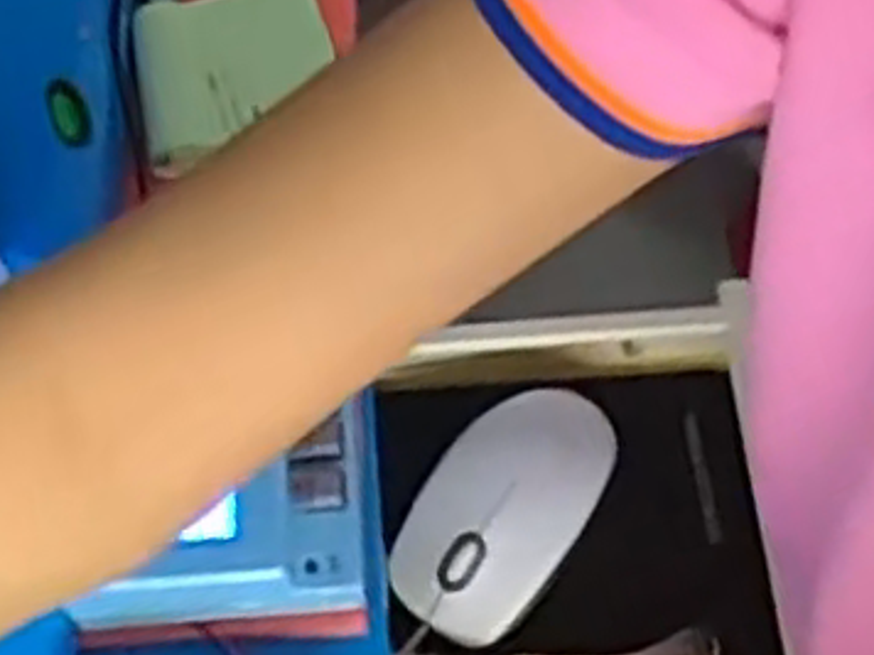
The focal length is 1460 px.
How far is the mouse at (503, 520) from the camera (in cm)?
56.2
